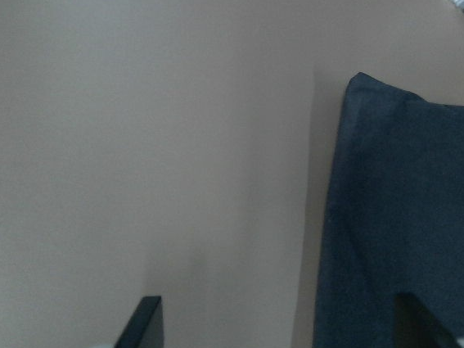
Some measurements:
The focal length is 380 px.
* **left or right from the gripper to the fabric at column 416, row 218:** right
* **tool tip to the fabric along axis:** 102 mm
